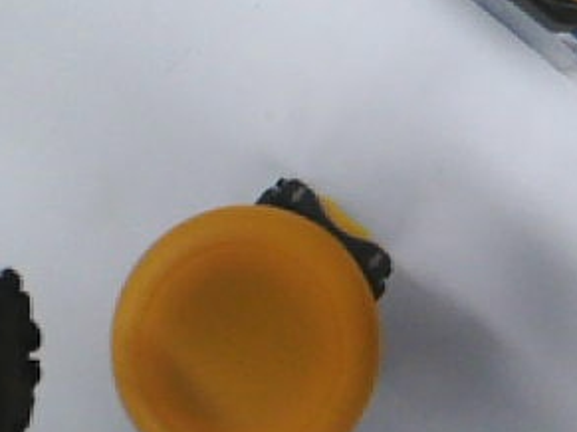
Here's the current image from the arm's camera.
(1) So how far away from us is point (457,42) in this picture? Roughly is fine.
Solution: 21cm.
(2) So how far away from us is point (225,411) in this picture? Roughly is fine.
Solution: 14cm.
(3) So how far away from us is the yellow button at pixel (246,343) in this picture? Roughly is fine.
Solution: 14cm.
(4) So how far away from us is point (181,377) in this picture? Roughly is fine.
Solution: 14cm.
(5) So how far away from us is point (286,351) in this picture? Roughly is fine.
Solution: 14cm.
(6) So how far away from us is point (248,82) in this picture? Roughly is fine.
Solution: 21cm.
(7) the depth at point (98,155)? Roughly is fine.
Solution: 22cm.
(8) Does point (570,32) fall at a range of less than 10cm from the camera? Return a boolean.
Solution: False
